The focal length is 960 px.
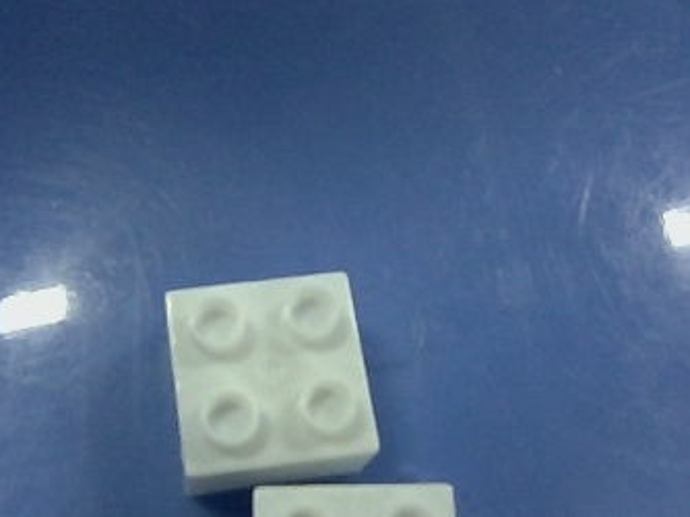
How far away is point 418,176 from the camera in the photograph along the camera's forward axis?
20.1 centimetres

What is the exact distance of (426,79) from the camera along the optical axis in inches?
8.31

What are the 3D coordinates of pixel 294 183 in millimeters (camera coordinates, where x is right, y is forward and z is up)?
(-10, 196, 15)

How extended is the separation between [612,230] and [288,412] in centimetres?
8.5

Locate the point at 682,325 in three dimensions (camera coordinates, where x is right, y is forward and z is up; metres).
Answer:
(0.067, 0.197, -0.014)

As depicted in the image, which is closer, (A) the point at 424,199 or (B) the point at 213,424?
(B) the point at 213,424

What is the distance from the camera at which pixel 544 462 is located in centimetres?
18.1

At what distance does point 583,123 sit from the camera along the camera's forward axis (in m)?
0.213

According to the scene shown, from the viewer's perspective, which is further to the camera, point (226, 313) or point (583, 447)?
point (583, 447)

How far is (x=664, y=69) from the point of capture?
0.728 ft

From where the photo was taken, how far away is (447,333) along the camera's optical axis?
0.617 feet

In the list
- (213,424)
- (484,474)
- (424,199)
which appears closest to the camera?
(213,424)

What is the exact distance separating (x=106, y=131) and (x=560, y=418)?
0.348 feet

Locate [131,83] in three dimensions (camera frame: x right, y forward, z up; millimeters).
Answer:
(-45, 199, 37)

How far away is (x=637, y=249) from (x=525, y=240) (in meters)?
0.024

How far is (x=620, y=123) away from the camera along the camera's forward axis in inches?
8.43

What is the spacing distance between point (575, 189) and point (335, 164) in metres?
0.051

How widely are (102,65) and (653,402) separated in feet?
0.427

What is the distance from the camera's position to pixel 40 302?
0.582 feet

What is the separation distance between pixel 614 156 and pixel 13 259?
126mm

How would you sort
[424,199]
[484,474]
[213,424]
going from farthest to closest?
[424,199]
[484,474]
[213,424]

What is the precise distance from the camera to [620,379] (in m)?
0.190

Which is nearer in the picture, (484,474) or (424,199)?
(484,474)
